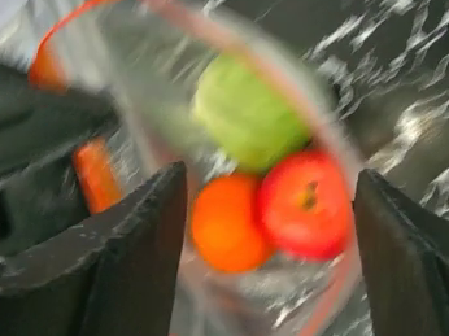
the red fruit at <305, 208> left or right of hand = right
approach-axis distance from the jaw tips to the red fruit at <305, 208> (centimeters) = 9
